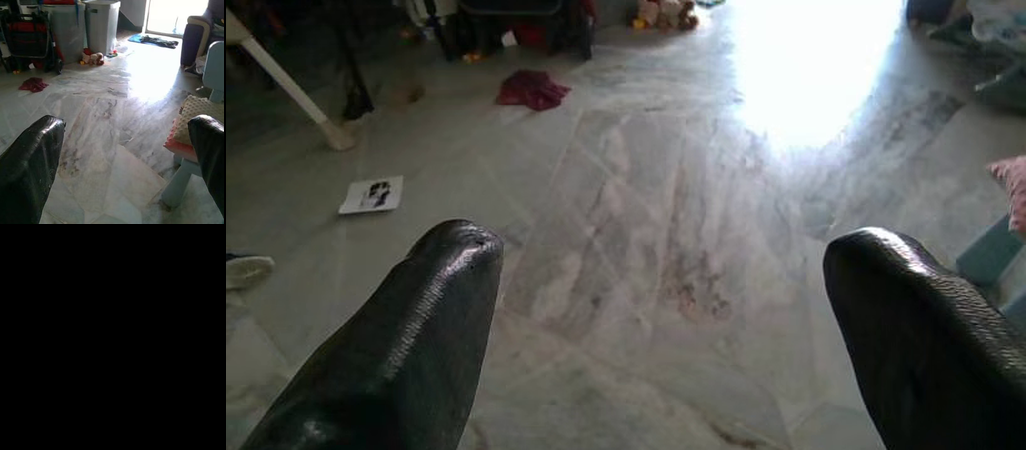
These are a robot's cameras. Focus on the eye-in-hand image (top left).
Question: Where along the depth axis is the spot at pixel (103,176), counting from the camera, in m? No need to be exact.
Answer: The depth is 0.98 meters.

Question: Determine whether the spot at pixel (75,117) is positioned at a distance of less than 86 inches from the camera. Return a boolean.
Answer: true

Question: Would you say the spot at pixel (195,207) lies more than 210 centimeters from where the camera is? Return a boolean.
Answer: false

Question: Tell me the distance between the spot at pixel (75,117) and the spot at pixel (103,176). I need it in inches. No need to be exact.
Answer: roughly 20 inches

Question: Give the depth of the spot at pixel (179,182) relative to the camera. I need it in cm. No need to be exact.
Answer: 81 centimeters or so.

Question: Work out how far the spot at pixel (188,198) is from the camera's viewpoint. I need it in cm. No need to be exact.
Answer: About 91 centimeters from the camera.

